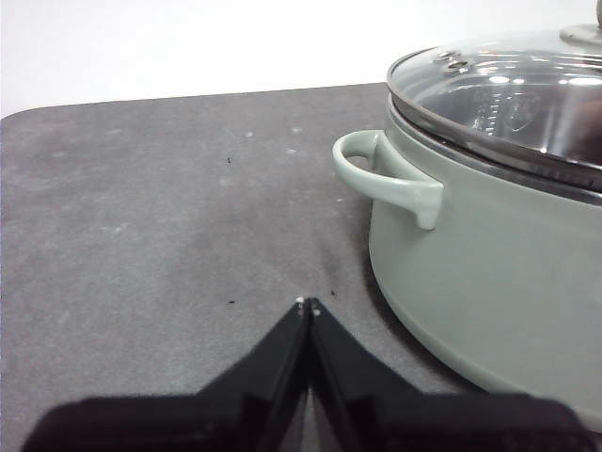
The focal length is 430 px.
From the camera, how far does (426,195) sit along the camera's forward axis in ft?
0.648

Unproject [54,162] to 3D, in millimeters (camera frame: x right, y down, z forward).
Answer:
(-304, -77, 514)

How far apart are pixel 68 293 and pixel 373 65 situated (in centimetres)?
61.1

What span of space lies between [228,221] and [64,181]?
21.4 cm

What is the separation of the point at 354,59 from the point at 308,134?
0.250 meters

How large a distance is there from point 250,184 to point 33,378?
0.259m

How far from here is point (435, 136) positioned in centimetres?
19.8

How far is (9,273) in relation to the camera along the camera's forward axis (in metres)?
0.341

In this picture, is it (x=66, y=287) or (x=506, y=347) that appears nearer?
(x=506, y=347)

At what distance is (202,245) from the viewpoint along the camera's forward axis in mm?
364

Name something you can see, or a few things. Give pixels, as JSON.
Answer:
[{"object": "lid", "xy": [508, 104]}]

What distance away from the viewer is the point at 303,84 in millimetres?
740

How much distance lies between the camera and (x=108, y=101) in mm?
704

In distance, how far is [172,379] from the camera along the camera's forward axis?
0.254m

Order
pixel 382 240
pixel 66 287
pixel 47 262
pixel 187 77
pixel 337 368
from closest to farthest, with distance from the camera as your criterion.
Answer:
1. pixel 337 368
2. pixel 382 240
3. pixel 66 287
4. pixel 47 262
5. pixel 187 77

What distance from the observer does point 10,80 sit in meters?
0.663

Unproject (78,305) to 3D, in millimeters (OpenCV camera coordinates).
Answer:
(-165, 57, 308)
